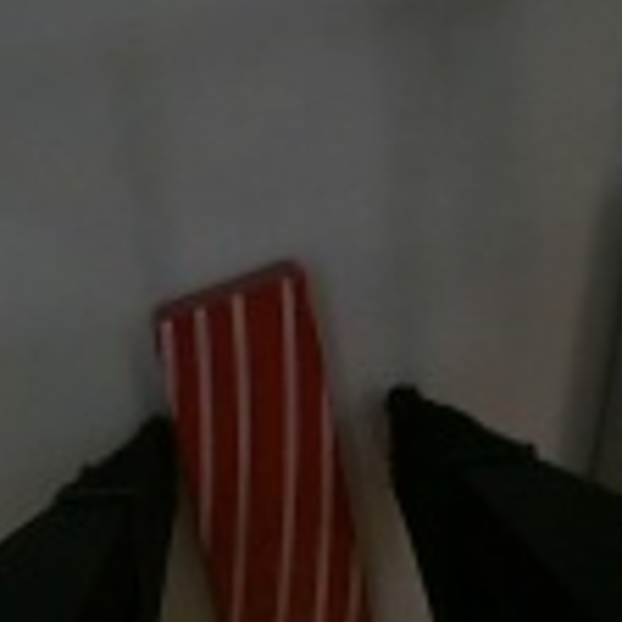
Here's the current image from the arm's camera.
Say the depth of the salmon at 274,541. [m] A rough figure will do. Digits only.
0.14

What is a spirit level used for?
A spirit level is used to check whether a surface is perfectly horizontal or vertical.

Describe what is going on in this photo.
A dark, blurry close-up shows a striped red item between the black fingers of a gripper. Behind it is a plain greyish surface with little else on it.

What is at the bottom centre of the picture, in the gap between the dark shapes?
It is a flat red piece with pale lengthwise stripes, which looks like a toy slice of salmon.

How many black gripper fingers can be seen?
There are two black gripper fingers in view.

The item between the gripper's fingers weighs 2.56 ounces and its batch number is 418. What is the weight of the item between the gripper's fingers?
2.56 ounces

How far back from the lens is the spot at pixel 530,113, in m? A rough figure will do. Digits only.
0.14

